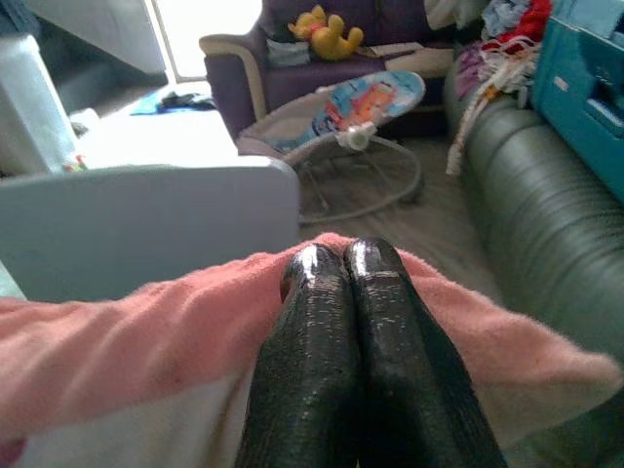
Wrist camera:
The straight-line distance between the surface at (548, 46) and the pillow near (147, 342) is 100.8 centimetres.
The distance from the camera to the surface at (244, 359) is 9.6 centimetres.
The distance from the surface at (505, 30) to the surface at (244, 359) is 135.3 centimetres.
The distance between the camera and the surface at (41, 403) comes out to 10.6 centimetres.
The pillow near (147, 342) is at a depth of 10.6 centimetres.
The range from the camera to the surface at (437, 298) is 10.7 centimetres.
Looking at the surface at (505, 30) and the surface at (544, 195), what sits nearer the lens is the surface at (544, 195).
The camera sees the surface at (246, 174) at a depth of 43.7 centimetres.
